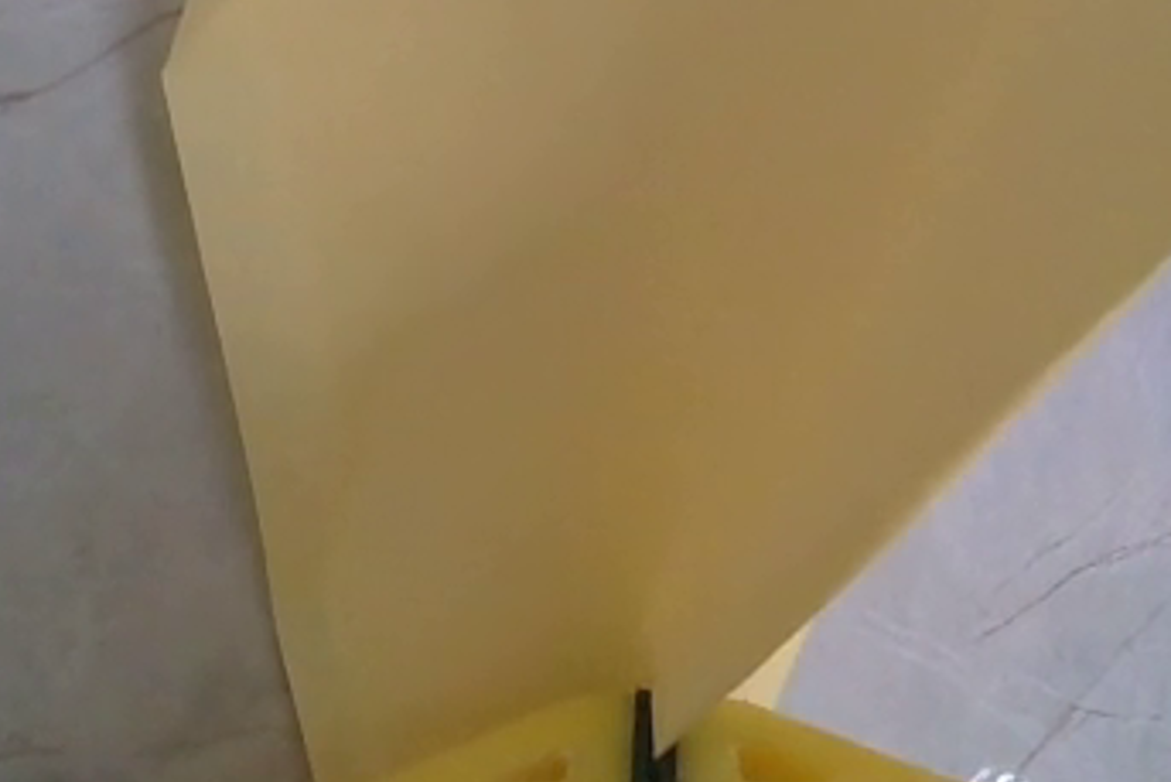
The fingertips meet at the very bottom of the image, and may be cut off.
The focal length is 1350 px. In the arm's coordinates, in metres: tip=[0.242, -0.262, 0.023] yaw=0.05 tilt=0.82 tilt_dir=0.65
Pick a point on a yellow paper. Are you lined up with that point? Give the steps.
Yellow paper: pixel (698, 121)
Going straight down, the gripper lands at: (584, 736)
Offset right in the image: about 0.010 m
Offset up in the image: about 0.046 m
Image right, in the arm's axes = (cos(yaw), sin(yaw)) = (cos(0.05), sin(0.05)) = (0.999, 0.050)
Image up, in the arm's axes = (-sin(yaw), cos(yaw)) = (-0.050, 0.999)
Move = offset right * image right + offset up * image up = 0.010 * (0.999, 0.050) + 0.046 * (-0.050, 0.999) = (0.008, 0.046) m
Goal = tip + move = (0.242, -0.262) + (0.008, 0.046) = (0.250, -0.216) m
Distance to move = sqrt(0.008^2 + 0.046^2) = 0.047 m
Lined up (within 0.02 m)? 0.047 >= 0.02, so no
